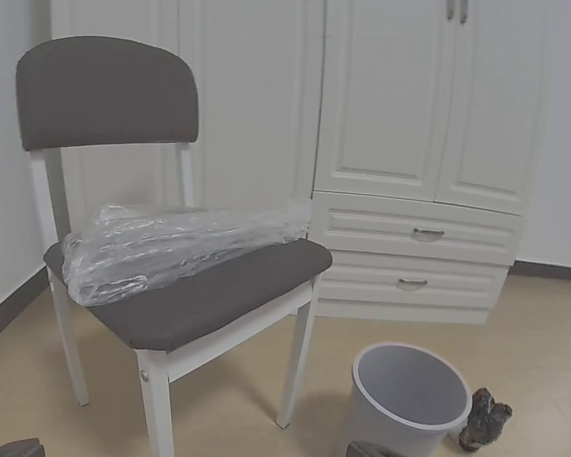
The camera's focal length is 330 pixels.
What depth would a depth sensor at the camera report for point 477,386? In meters, please. ~0.907 metres.
What depth does the camera see point 212,181 at? In meters, please. ~0.982 metres.
Estimate depth: point 125,34. In meters, please. ~0.817 metres.
Estimate how far from the lens point 180,261 is. In meters, please. ~0.388 metres.
